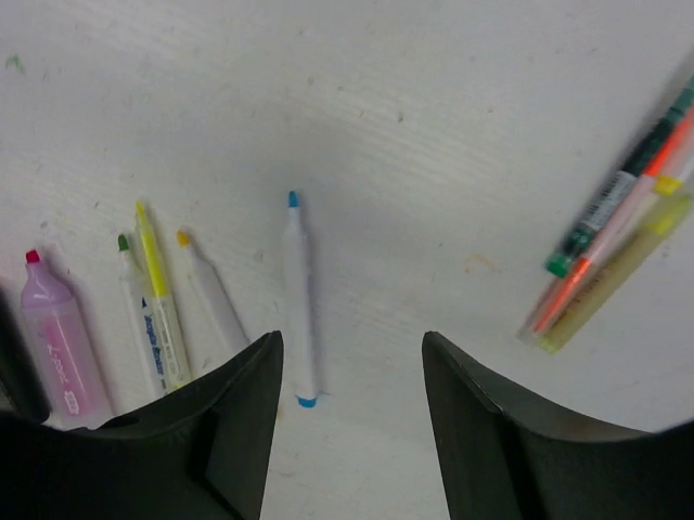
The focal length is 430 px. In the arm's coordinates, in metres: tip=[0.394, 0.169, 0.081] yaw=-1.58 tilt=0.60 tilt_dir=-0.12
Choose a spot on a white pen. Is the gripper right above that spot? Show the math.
White pen: pixel (295, 243)
Spot straight below the gripper: (343, 266)
Offset right in the picture ≈ -0.023 m
Offset up in the picture ≈ 0.012 m
Picture right, in the arm's axes = (cos(yaw), sin(yaw)) = (cos(-1.58), sin(-1.58)) = (-0.009, -1.000)
Picture up, in the arm's axes = (-sin(yaw), cos(yaw)) = (1.000, -0.009)
Move = offset right × picture right + offset up × picture up = -0.023 × (-0.009, -1.000) + 0.012 × (1.000, -0.009) = (0.012, 0.023) m
Goal = tip + move = (0.394, 0.169) + (0.012, 0.023) = (0.406, 0.192) m
Length of the move = √(0.012² + 0.023²) = 0.026 m
Lined up (within 0.02 m)? 0.026 ≥ 0.02, so no
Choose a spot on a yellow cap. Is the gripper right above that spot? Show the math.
Yellow cap: pixel (676, 208)
Spot straight below the gripper: (343, 266)
Offset right in the picture ≈ 0.167 m
Offset up in the picture ≈ 0.028 m
Picture right, in the arm's axes = (cos(yaw), sin(yaw)) = (cos(-1.58), sin(-1.58)) = (-0.009, -1.000)
Picture up, in the arm's axes = (-sin(yaw), cos(yaw)) = (1.000, -0.009)
Move = offset right × picture right + offset up × picture up = 0.167 × (-0.009, -1.000) + 0.028 × (1.000, -0.009) = (0.026, -0.167) m
Goal = tip + move = (0.394, 0.169) + (0.026, -0.167) = (0.420, 0.002) m
Length of the move = √(0.026² + (-0.167)²) = 0.169 m
Lined up (within 0.02 m)? 0.169 ≥ 0.02, so no
